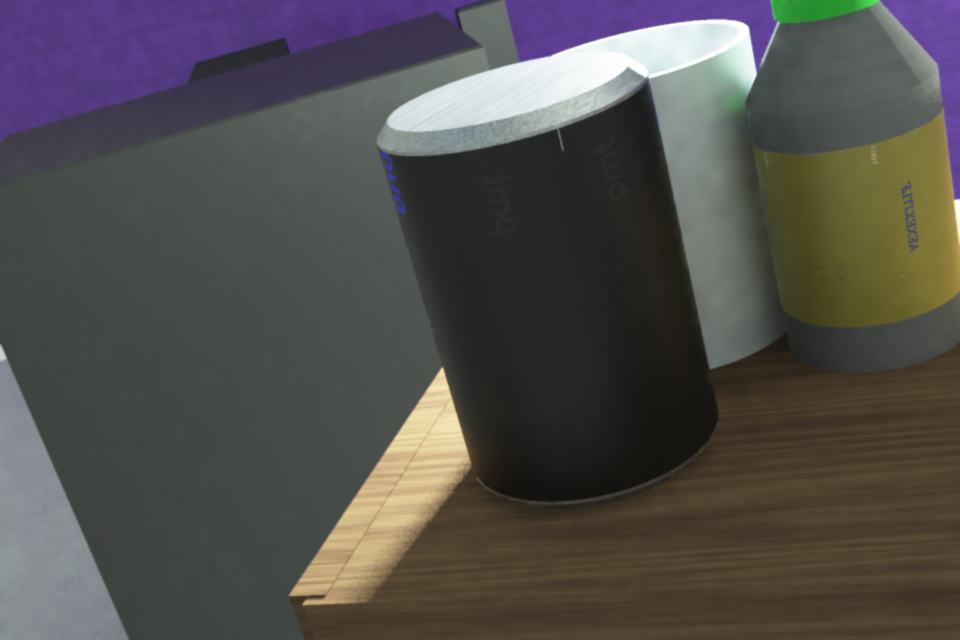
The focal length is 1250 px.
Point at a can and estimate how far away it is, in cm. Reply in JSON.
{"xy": [555, 277], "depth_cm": 31.2}
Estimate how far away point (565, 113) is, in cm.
30.1
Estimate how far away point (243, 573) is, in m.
1.991
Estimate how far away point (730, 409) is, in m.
0.372
